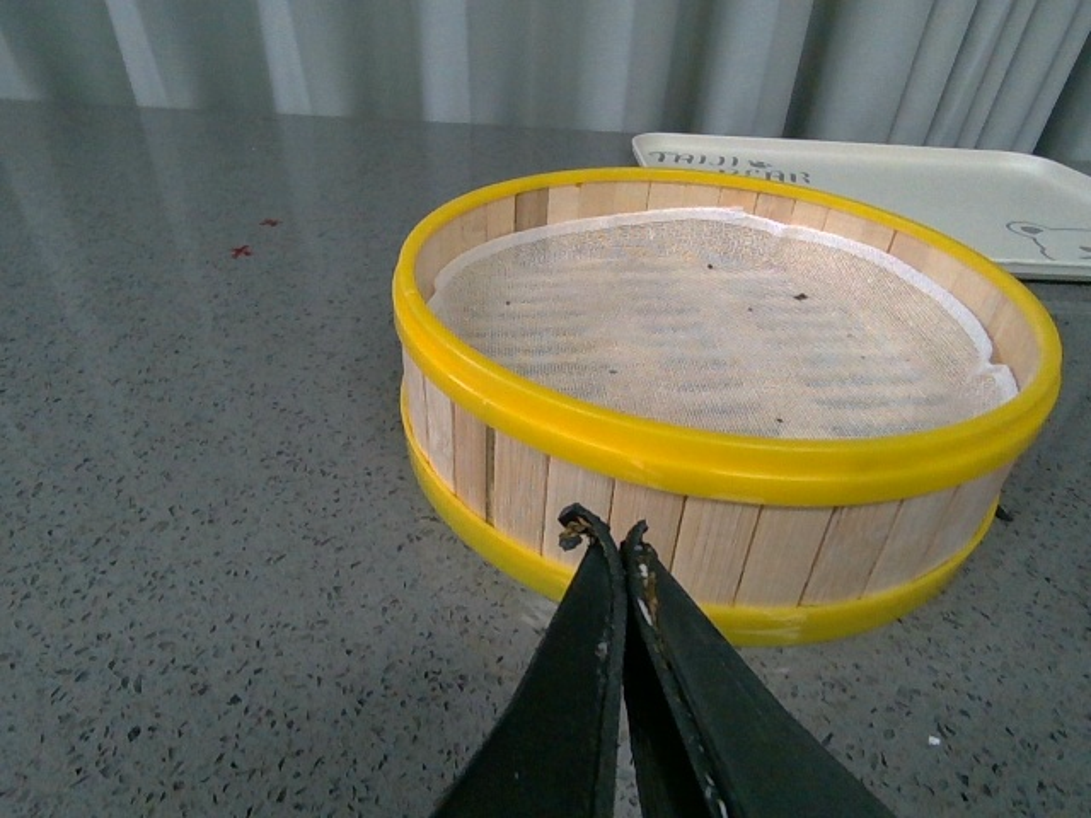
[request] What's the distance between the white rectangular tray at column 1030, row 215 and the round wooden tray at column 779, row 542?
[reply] 52.4 centimeters
